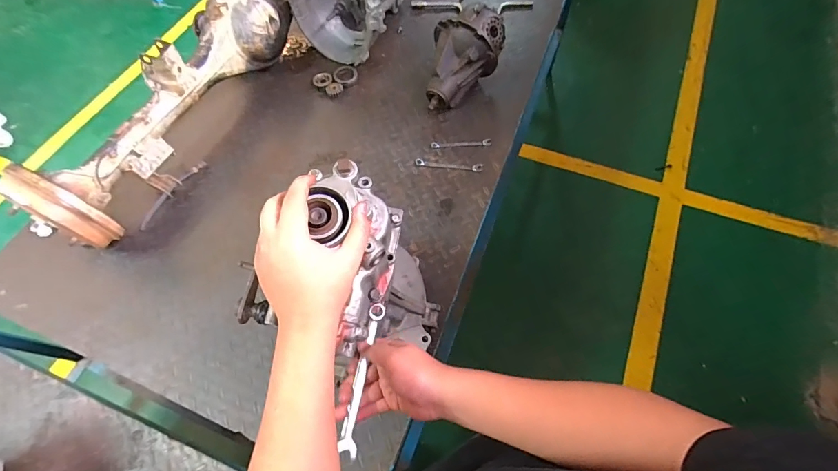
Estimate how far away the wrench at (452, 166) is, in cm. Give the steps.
Edges: (414, 162), (483, 168)
Real size across the view ≈ 18.3 cm
Size in pixels = √((483 − 414)² + (168 − 162)²) = 69 px
Focal length ≈ 390 px
Depth = focal length × real size / size in pixels = 390 × 18.3 / 69 = 103.4 cm
